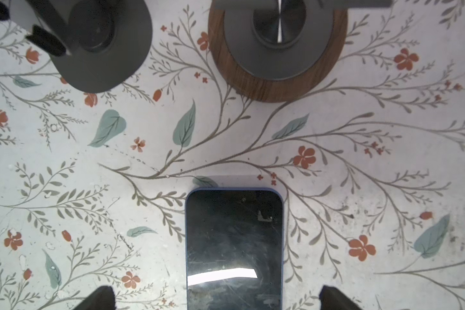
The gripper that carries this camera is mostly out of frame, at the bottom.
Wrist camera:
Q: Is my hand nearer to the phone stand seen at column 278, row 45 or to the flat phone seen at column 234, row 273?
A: the flat phone
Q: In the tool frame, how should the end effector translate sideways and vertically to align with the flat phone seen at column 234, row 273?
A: right by 0.012 m, down by 0.043 m
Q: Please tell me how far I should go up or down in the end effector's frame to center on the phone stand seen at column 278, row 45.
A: up by 0.097 m
